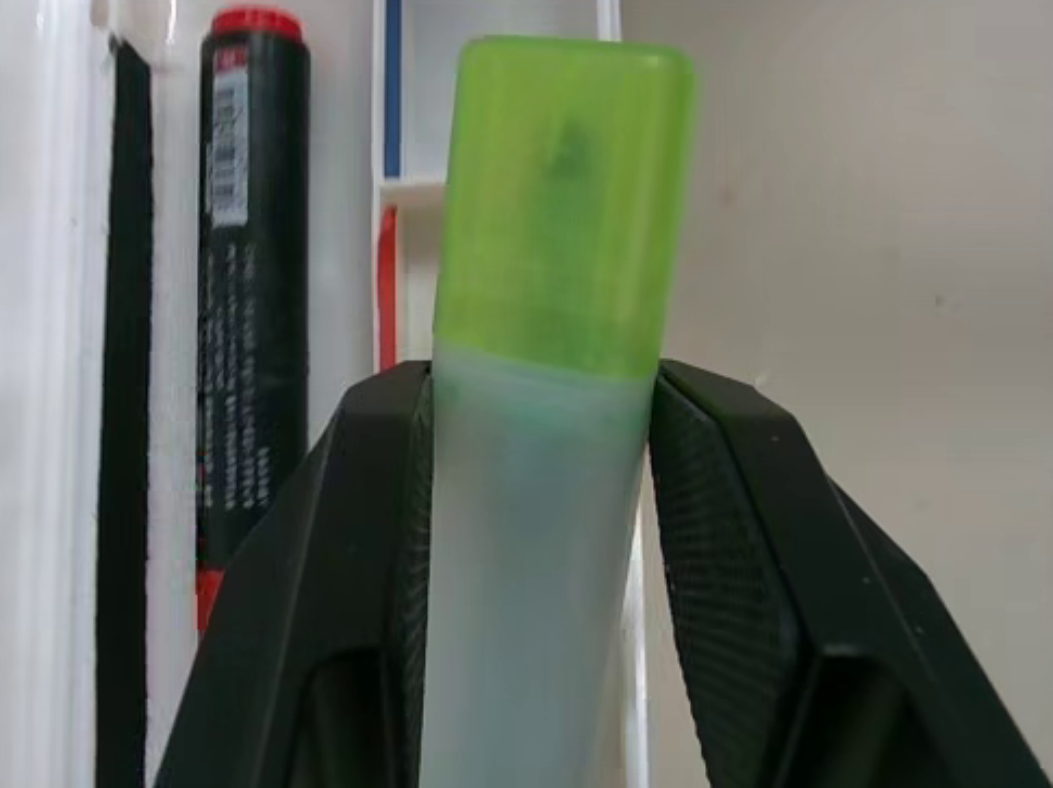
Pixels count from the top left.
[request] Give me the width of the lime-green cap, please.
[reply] My estimate is 1.0 in.
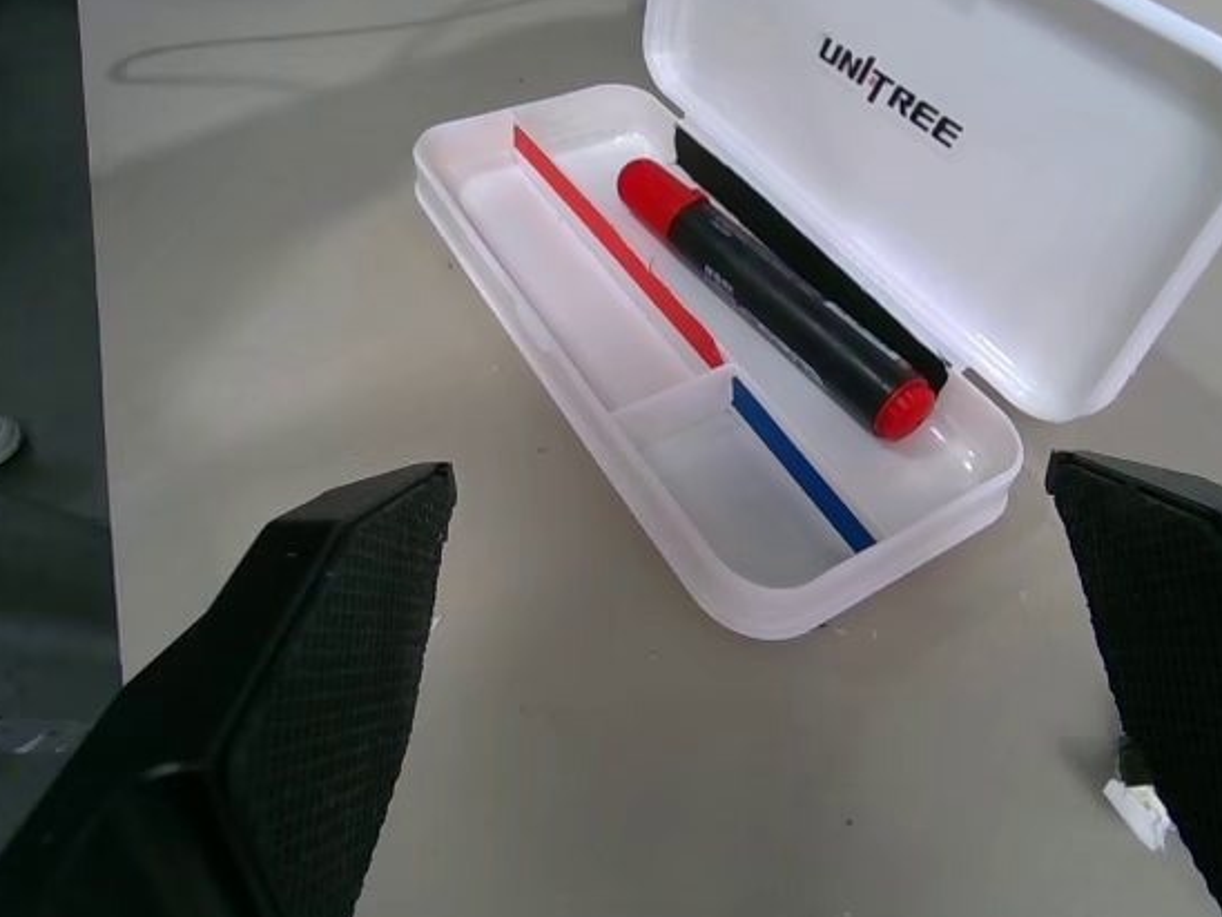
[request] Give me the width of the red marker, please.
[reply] My estimate is 0.8 in.
